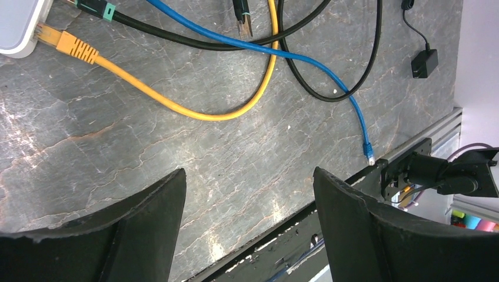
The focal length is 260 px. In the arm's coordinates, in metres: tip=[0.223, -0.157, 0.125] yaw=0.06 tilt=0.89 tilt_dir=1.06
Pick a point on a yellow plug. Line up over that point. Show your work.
Yellow plug: at (61, 40)
Where the gripper would land: (181, 144)
Offset right in the picture ~ -0.085 m
Offset up in the picture ~ 0.080 m
Picture right, in the arm's axes = (cos(yaw), sin(yaw)) = (cos(0.06), sin(0.06)) = (0.998, 0.060)
Picture up, in the arm's axes = (-sin(yaw), cos(yaw)) = (-0.060, 0.998)
Move = offset right * picture right + offset up * picture up = -0.085 * (0.998, 0.060) + 0.080 * (-0.060, 0.998) = (-0.090, 0.075) m
Target = tip + move = (0.223, -0.157) + (-0.090, 0.075) = (0.133, -0.082) m
Length of the move = sqrt((-0.090)**2 + 0.075**2) = 0.117 m
Lined up before moving (within 0.02 m)? 0.117 >= 0.02, so no
